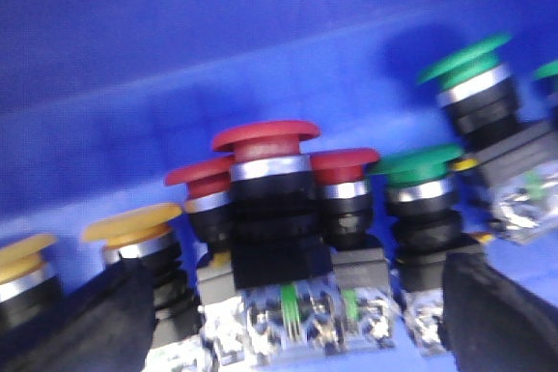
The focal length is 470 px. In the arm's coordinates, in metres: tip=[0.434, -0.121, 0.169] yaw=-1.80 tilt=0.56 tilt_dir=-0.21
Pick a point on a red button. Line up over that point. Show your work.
Red button: pixel (335, 166)
Where the gripper would land: (288, 307)
Offset right in the image ~ 0.016 m
Offset up in the image ~ 0.048 m
Image right, in the arm's axes = (cos(yaw), sin(yaw)) = (cos(-1.80), sin(-1.80)) = (-0.227, -0.974)
Image up, in the arm's axes = (-sin(yaw), cos(yaw)) = (0.974, -0.227)
Move = offset right * image right + offset up * image up = 0.016 * (-0.227, -0.974) + 0.048 * (0.974, -0.227) = (0.043, -0.026) m
New position = tip + move = (0.434, -0.121) + (0.043, -0.026) = (0.477, -0.147) m
Length of the move = sqrt(0.043**2 + (-0.026)**2) = 0.050 m
Lined up to begin with (within 0.02 m)? 0.050 >= 0.02, so no
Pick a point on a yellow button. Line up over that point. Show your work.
Yellow button: pixel (5, 265)
Where the gripper would land: (288, 307)
Offset right in the image ~ -0.098 m
Offset up in the image ~ 0.010 m
Image right, in the arm's axes = (cos(yaw), sin(yaw)) = (cos(-1.80), sin(-1.80)) = (-0.227, -0.974)
Image up, in the arm's axes = (-sin(yaw), cos(yaw)) = (0.974, -0.227)
Move = offset right * image right + offset up * image up = -0.098 * (-0.227, -0.974) + 0.010 * (0.974, -0.227) = (0.032, 0.093) m
New position = tip + move = (0.434, -0.121) + (0.032, 0.093) = (0.466, -0.028) m
Length of the move = sqrt(0.032**2 + 0.093**2) = 0.098 m
Lined up to begin with (within 0.02 m)? 0.098 >= 0.02, so no
